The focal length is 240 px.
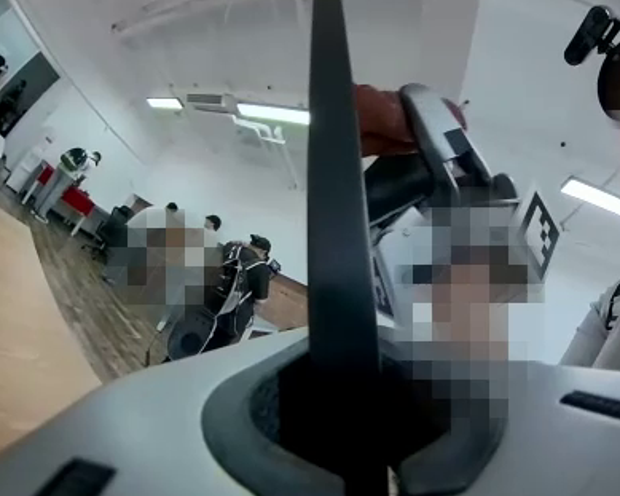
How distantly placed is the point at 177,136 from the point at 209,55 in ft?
9.507

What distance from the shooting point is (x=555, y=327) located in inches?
89.87

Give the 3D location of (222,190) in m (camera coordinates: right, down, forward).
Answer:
(-1.667, -1.045, 4.402)

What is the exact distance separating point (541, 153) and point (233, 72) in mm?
4310

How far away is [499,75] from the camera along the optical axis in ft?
4.836

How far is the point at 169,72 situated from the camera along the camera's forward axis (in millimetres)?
3633

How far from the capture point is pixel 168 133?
520.1 cm

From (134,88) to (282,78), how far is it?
3938 millimetres

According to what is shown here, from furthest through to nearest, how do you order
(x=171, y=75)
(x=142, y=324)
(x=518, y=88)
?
(x=171, y=75)
(x=142, y=324)
(x=518, y=88)

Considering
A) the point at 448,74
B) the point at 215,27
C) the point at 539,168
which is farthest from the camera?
the point at 215,27

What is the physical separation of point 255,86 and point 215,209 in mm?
2217

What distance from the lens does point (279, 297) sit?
3.526 metres

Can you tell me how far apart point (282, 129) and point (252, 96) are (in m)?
1.128

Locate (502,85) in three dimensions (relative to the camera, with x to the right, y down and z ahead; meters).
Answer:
(1.813, -1.505, 1.534)

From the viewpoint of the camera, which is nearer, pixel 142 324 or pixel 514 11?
pixel 514 11

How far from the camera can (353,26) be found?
5.775 feet

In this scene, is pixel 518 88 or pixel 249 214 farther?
pixel 249 214

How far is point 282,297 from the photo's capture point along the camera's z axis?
351.4 centimetres

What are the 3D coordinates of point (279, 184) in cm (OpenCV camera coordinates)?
(-55.1, -111.8, 418.8)

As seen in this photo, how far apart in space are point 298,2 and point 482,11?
68.93 inches

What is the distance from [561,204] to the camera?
7.247 ft

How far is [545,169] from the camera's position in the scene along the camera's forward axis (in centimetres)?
197.7

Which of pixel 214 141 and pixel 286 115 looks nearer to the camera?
pixel 286 115
